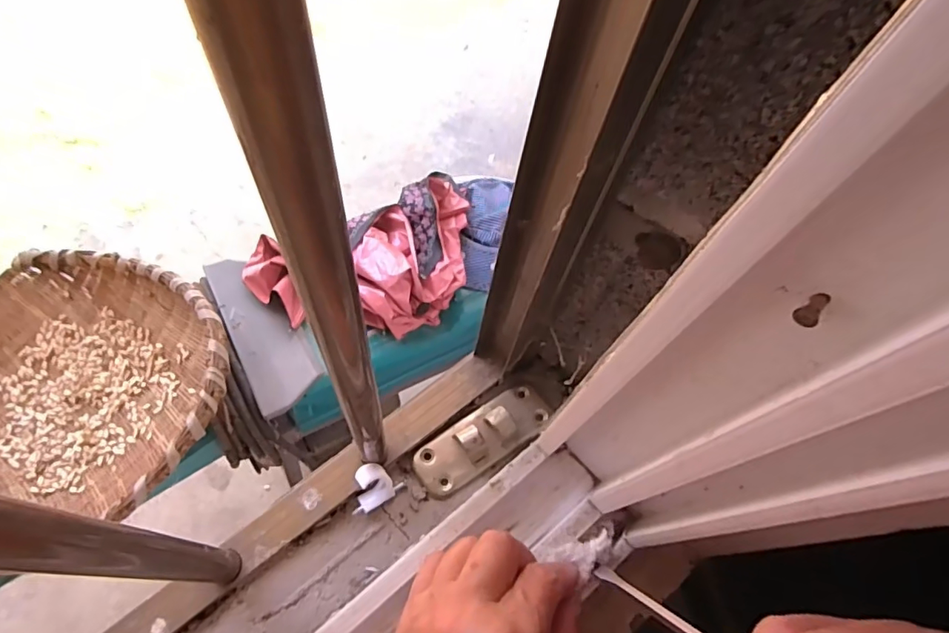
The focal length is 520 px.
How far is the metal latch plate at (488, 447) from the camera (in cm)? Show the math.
Edges: (420, 482), (541, 397)
Actual size ≈ 9.9 cm
Size in pixels = √((541 - 420)² + (482 - 397)²) = 148 px
Distance = focal length · actual size / size in pixels = 520 · 9.9 / 148 = 34.8 cm
